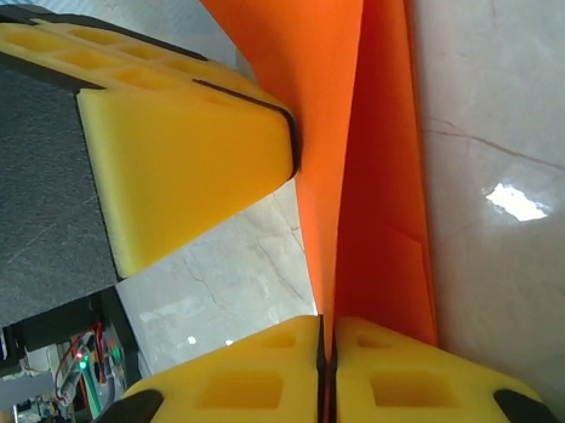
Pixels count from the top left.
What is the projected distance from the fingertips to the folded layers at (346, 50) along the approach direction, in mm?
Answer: 7 millimeters along the approach axis.
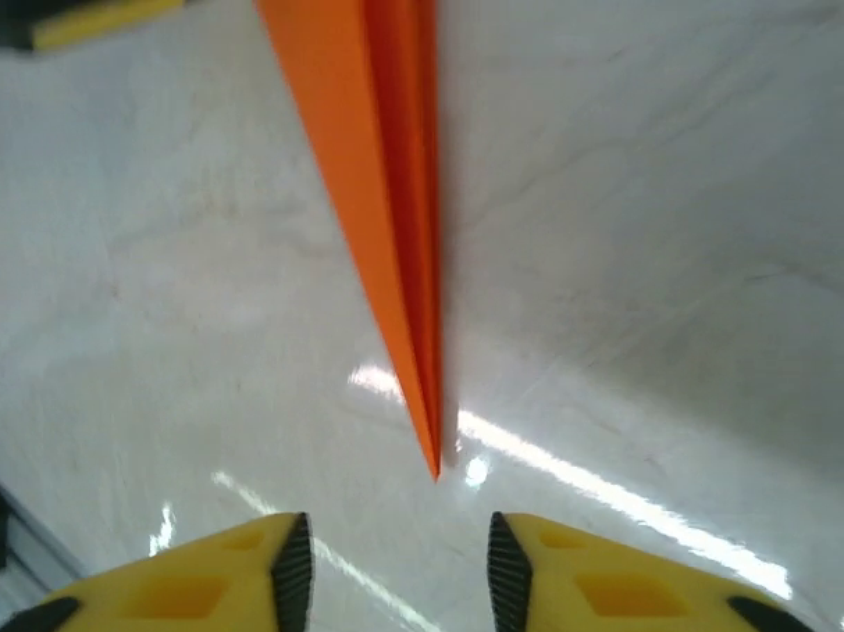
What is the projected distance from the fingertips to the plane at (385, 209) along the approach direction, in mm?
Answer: 82 millimeters along the approach axis.
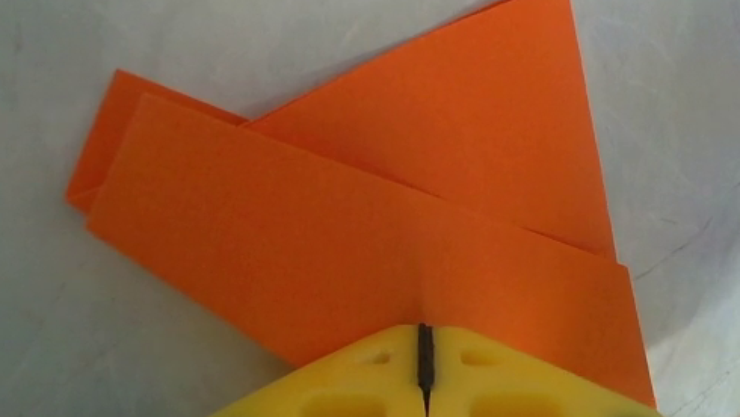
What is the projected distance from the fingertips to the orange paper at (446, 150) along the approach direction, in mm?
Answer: 13 millimeters along the approach axis.
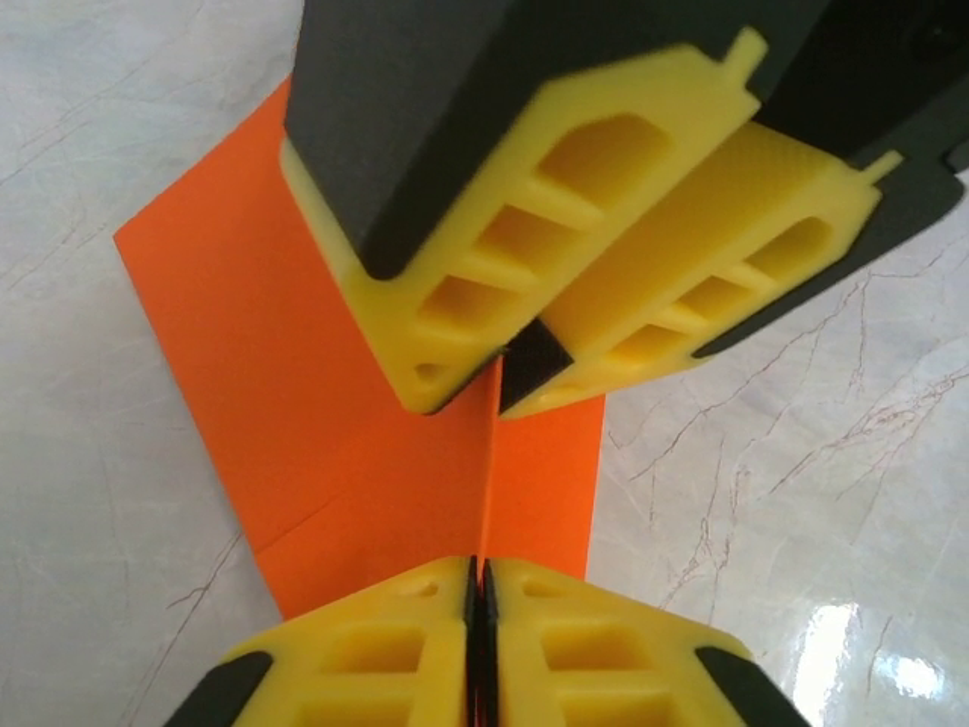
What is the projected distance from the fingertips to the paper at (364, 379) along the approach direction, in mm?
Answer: 46 millimeters along the approach axis.
